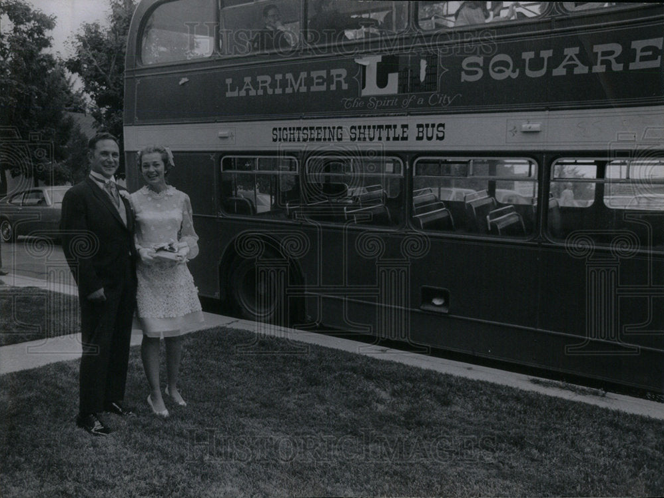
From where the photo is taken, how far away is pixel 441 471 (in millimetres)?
3715

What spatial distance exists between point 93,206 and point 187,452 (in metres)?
1.65

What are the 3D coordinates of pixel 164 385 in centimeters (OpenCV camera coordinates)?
(-134, 110, 509)

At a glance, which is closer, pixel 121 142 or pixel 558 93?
pixel 558 93

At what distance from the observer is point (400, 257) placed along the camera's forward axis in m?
6.14

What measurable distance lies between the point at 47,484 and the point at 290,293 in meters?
3.95

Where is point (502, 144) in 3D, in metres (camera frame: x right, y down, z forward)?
(1.45, -0.89, 5.39)

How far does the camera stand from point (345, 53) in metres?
6.25

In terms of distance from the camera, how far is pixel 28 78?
7928 millimetres

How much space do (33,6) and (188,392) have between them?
9.87ft

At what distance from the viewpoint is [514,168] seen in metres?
5.39

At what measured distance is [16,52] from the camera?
5.08m

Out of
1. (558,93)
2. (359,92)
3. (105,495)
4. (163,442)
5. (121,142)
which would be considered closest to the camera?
(105,495)

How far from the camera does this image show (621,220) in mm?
4940

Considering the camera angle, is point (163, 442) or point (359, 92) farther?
point (359, 92)

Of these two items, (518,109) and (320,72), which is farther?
(320,72)

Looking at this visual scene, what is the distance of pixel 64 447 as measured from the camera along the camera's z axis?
3.89 m

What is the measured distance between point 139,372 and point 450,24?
406cm

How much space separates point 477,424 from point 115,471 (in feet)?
7.99

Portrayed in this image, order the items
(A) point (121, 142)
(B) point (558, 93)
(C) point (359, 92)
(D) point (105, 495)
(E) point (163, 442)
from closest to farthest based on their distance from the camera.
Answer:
(D) point (105, 495) → (E) point (163, 442) → (B) point (558, 93) → (C) point (359, 92) → (A) point (121, 142)

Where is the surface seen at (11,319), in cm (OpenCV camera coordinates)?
(-373, 83, 737)

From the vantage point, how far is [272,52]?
271 inches

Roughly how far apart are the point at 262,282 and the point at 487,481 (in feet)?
14.1
